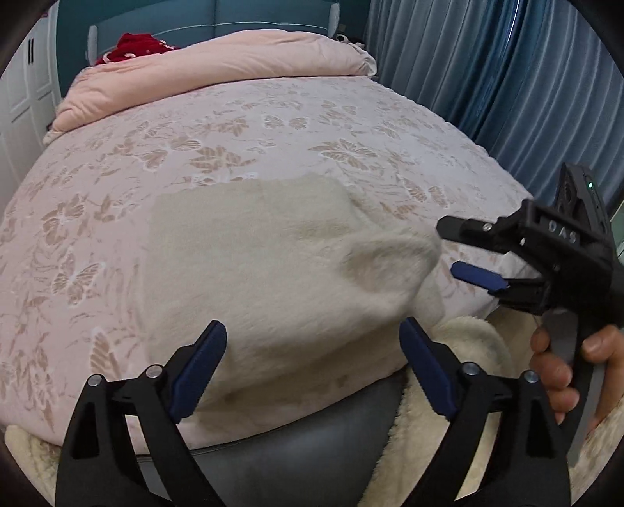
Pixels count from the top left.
**How much farther away does the pink butterfly-patterned bed at (273,129) sit than the cream knitted sweater at (265,265)? (Unit: m)**
0.320 meters.

**How much farther away does the pink duvet at (211,62) sit than the fluffy cream rug at (426,442)? (Unit: m)**
0.554 meters.

**How much farther away does the spot at (289,104) sit than the spot at (358,193)? (Unit: m)**
0.273 meters.

**How much farther away does the spot at (230,194) sit than the spot at (171,367)? (Unit: m)**
0.188 meters.

**I need to know: is the spot at (415,61) nearer the camera than the spot at (335,260) is?**
No.

**How much distance separates the camera from the spot at (348,54)? (Unit: m)**
1.102 meters.

